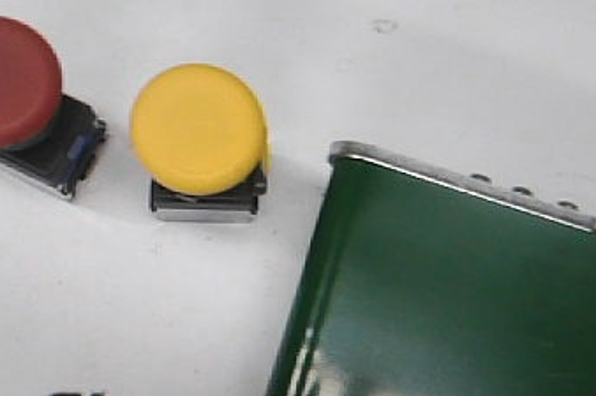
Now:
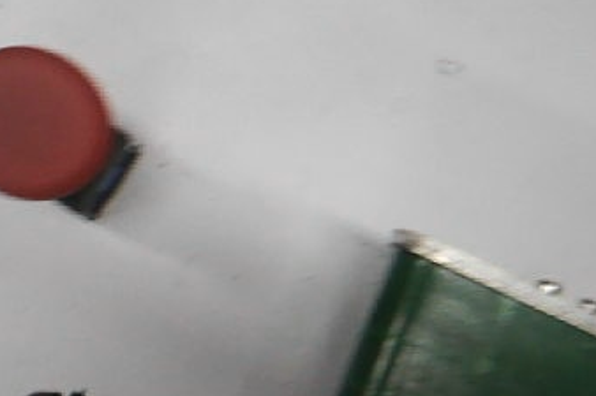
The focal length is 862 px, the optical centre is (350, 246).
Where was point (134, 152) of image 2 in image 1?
[103, 129]
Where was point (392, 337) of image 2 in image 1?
[339, 236]
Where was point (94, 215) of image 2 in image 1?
[73, 195]
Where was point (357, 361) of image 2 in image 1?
[311, 267]
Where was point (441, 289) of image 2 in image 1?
[378, 187]
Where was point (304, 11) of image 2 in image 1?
out of view
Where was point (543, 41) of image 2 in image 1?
out of view
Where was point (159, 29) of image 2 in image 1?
[114, 27]
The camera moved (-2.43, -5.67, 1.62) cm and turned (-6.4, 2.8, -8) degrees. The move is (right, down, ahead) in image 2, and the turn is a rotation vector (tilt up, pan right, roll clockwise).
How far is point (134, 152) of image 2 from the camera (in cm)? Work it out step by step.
Same point in image 1: (103, 129)
Lens distortion: small
With the camera's turn undone = (103, 129) rotated by (6.4, -2.8, 8) degrees = (77, -11)
Disparity in y = -11 − 152 = -163 px
Pixels from centre = -11 − 246 = -257 px
Depth = (focal length × move down − pixels from centre × move ahead) ÷ disparity = (862 × (-5.67) − (-257) × 1.62) ÷ (-163) = (-4887.54 − (-416.34)) ÷ (-163) = -4471.2 ÷ (-163) = 27.4 cm
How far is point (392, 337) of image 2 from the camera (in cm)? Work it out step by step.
Same point in image 1: (339, 236)
Lens distortion: small
With the camera's turn undone = (339, 236) rotated by (6.4, -2.8, 8) degrees = (305, 135)
Disparity in y = 135 − 337 = -202 px
Pixels from centre = 135 − 246 = -111 px
Depth = (focal length × move down − pixels from centre × move ahead) ÷ disparity = (862 × (-5.67) − (-111) × 1.62) ÷ (-202) = (-4887.54 − (-179.82)) ÷ (-202) = -4707.72 ÷ (-202) = 23.3 cm
